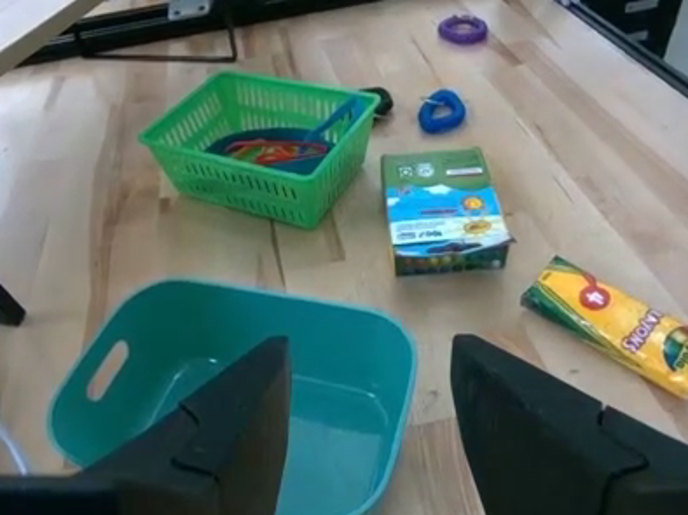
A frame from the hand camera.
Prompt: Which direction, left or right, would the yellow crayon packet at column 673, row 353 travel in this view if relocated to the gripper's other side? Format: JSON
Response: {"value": "left"}

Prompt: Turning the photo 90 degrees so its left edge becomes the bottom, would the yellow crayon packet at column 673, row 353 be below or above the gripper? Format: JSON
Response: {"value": "above"}

